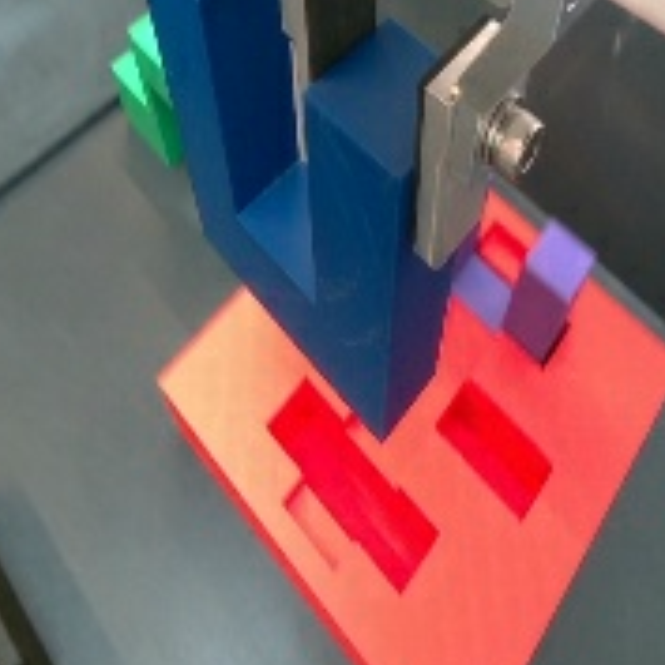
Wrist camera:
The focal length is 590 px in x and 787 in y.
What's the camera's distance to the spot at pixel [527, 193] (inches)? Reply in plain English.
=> The distance from the camera to the spot at pixel [527, 193] is 18.5 in.
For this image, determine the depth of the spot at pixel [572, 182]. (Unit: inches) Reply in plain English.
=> From where the picture was taken, the spot at pixel [572, 182] is about 17.0 in away.
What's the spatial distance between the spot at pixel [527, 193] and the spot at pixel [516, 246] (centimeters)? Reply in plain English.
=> Straight-line distance, the spot at pixel [527, 193] to the spot at pixel [516, 246]: 9.3 cm.
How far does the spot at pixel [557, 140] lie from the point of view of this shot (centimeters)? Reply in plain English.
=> The spot at pixel [557, 140] appears at a camera distance of 42.6 cm.
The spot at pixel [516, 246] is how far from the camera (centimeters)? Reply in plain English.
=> Seen from the camera, the spot at pixel [516, 246] lies at a depth of 39.5 cm.
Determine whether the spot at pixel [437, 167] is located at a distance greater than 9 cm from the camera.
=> yes
